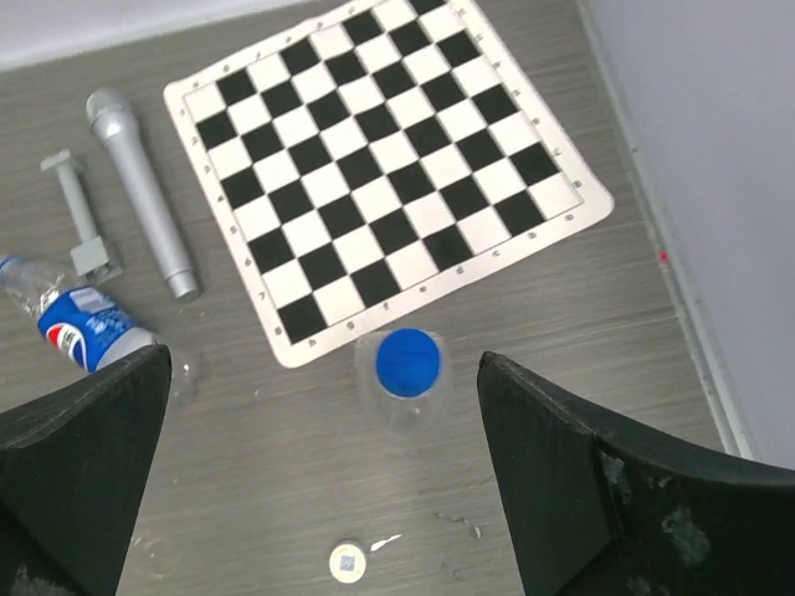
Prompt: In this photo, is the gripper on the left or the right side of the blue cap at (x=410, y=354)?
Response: Left.

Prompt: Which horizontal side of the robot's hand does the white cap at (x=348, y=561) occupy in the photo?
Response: Right.

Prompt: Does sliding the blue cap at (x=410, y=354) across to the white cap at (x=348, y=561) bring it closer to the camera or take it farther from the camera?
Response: Farther.

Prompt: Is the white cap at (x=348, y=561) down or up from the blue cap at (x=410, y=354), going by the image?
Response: Down.

